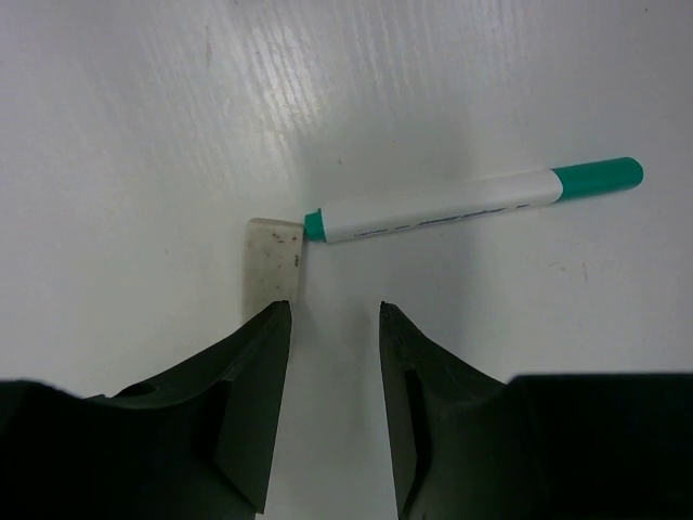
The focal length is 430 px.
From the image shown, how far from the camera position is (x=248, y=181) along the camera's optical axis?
0.503 ft

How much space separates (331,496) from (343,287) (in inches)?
3.93

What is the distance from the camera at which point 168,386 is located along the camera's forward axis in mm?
76

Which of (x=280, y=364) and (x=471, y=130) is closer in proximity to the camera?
(x=280, y=364)

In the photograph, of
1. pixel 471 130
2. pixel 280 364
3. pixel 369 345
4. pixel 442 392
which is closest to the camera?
pixel 442 392

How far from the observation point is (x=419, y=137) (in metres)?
0.151

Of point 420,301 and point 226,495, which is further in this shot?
point 420,301

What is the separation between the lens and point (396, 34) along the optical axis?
0.142 metres

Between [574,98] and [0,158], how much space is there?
20.4cm

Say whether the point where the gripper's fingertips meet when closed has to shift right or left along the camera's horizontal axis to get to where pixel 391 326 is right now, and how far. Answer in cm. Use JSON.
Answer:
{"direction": "right", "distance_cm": 1.8}

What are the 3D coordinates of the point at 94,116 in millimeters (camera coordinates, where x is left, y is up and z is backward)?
(89, 50, -145)

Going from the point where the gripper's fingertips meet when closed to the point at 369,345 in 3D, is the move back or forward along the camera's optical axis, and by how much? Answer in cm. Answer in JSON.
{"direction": "forward", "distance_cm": 2.3}

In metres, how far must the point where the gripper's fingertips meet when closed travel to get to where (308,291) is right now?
0.019

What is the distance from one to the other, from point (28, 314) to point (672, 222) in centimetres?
25.3

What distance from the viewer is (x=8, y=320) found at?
0.163 metres

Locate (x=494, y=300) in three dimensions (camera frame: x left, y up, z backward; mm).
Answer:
(-57, -16, -169)

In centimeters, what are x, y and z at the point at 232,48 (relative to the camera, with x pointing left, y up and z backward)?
(4.0, 7.1, -14.2)

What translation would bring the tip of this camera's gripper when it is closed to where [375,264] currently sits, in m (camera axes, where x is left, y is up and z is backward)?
(-0.016, 0.017, -0.014)

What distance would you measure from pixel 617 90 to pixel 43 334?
234mm

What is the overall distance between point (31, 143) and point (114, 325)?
0.071 m

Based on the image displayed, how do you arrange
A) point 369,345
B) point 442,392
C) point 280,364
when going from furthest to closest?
point 369,345 → point 280,364 → point 442,392

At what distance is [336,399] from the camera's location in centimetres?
17.8

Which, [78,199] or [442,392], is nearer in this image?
[442,392]

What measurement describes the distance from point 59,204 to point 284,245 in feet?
0.274

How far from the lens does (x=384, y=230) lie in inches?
6.26

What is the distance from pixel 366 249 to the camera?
0.161m

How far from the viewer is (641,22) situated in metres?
0.144
